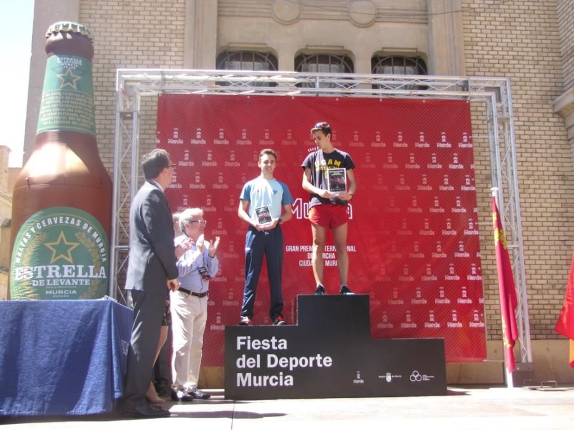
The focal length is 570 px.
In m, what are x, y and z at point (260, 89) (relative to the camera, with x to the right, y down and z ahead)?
(-0.34, -1.60, 7.32)

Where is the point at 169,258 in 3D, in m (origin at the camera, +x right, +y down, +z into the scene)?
(-0.81, 0.30, 3.97)

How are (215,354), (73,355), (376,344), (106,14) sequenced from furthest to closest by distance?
(106,14), (215,354), (376,344), (73,355)

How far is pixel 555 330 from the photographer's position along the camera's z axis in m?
7.09

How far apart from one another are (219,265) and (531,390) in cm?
378

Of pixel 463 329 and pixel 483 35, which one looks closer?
pixel 463 329

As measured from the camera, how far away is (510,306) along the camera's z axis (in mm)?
6566

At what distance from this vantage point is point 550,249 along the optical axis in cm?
798

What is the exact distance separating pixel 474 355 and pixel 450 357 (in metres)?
0.32

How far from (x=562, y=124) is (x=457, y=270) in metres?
2.92

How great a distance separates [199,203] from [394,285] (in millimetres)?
2661

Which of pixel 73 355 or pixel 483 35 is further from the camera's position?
pixel 483 35

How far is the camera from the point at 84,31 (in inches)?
282

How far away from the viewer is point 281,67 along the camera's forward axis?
8531mm

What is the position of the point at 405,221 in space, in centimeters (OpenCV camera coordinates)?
(152, 8, 738)

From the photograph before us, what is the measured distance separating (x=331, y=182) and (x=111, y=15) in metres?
4.51

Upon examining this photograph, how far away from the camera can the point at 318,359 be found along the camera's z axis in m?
5.43

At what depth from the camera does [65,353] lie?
12.9 ft

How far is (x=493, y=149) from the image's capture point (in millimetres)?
7426

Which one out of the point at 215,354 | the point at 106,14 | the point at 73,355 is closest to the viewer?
the point at 73,355

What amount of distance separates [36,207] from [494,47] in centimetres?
669

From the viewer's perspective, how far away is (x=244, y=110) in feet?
24.6

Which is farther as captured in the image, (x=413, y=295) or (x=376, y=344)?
(x=413, y=295)
